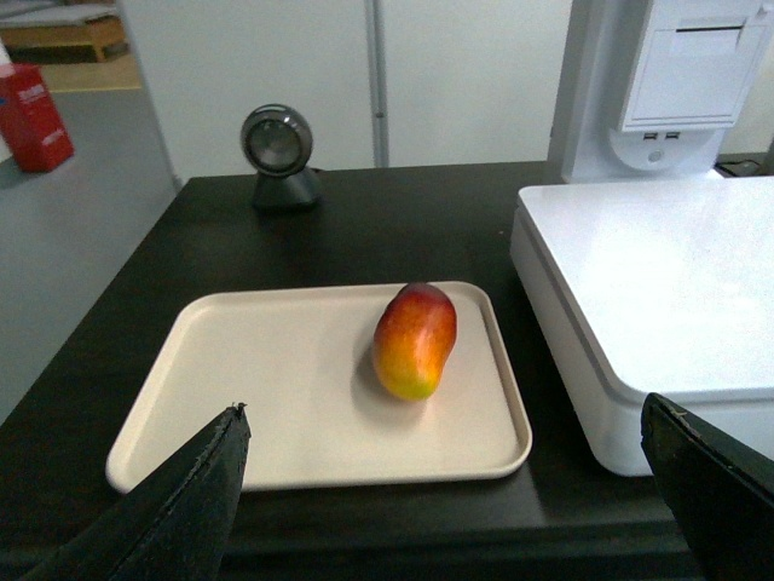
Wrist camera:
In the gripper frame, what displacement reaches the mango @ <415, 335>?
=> Right 0.5 cm, down 14.3 cm and forward 23.2 cm
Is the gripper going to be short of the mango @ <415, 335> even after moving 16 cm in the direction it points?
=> Yes
